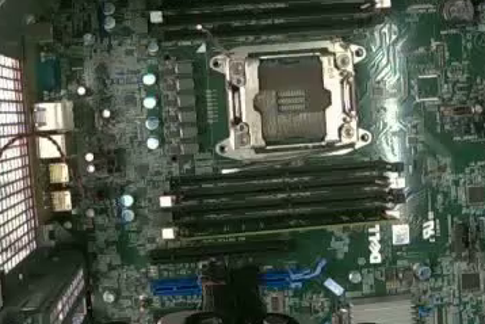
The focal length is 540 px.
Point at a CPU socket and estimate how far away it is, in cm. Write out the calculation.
Location: (290, 91)
Opposite edges: (228, 105), (355, 95)
Apparent size = √((355 − 228)² + (105 − 95)²) = 127 px
True size ≈ 8.3 cm
Distance = focal length × true size / apparent size = 540 × 8.3 / 127 = 35.3 cm
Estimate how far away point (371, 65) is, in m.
0.35
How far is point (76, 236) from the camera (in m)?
0.35
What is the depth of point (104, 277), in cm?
35.3
